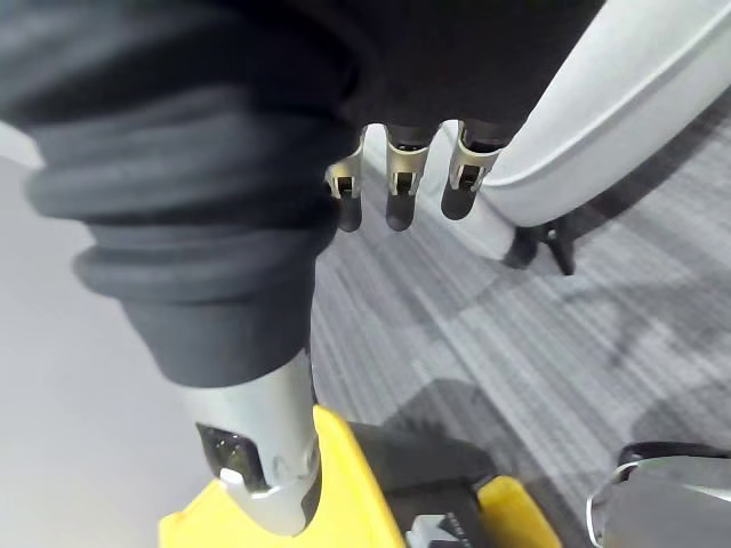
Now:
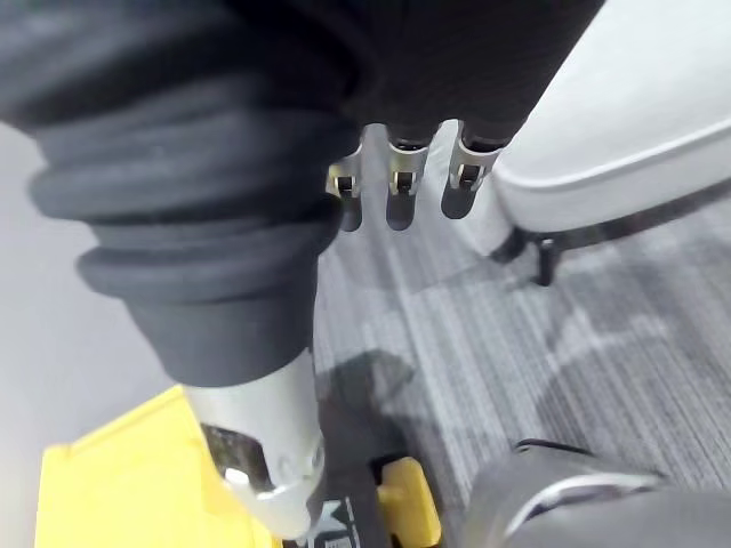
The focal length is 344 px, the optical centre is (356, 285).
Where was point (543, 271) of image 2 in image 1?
[561, 263]
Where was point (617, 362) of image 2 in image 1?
[666, 321]
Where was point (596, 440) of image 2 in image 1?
[678, 403]
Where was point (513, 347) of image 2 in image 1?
[561, 339]
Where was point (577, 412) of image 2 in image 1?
[648, 382]
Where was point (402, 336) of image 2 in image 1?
[453, 361]
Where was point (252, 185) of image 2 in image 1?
on the gripper
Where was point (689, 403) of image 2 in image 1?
out of view
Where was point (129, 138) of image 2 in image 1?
on the gripper
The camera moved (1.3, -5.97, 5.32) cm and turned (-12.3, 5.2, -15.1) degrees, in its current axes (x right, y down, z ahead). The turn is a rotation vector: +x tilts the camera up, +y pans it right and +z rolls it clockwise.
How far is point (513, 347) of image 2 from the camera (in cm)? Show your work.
Match in image 1: (561, 339)
Lens distortion: small
Corrected for the turn = (561, 339) rotated by (12.3, -5.2, 15.1) degrees = (507, 309)
Parallax in y = 309 - 347 = -38 px
Pixels from centre = 309 - 285 = 24 px
Depth = (focal length * move down - pixels from centre * move ahead) / parallax = (344 * (-5.97) - 24 * 5.32) / (-38) = (-2053.68 - 127.68) / (-38) = -2181.36 / (-38) = 57.4 cm
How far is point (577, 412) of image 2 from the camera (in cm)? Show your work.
Match in image 1: (648, 382)
Lens distortion: small
Corrected for the turn = (648, 382) rotated by (12.3, -5.2, 15.1) degrees = (563, 363)
Parallax in y = 363 - 412 = -49 px
Pixels from centre = 363 - 285 = 78 px
Depth = (focal length * move down - pixels from centre * move ahead) / parallax = (344 * (-5.97) - 78 * 5.32) / (-49) = (-2053.68 - 414.96) / (-49) = -2468.64 / (-49) = 50.4 cm
